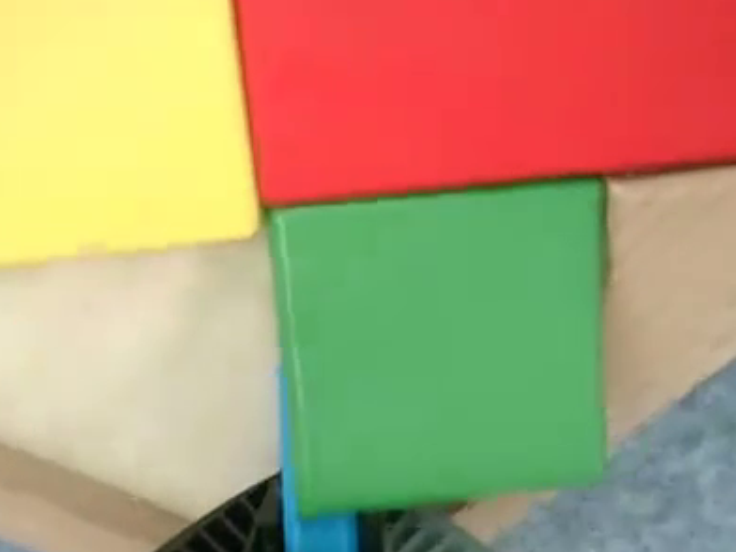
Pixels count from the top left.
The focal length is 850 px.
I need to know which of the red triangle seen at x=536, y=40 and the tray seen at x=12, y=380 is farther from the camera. tray
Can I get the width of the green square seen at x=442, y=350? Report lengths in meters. 0.036
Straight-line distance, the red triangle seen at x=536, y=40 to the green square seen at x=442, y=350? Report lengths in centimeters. 3.3
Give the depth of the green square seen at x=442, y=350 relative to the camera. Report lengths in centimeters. 9.5
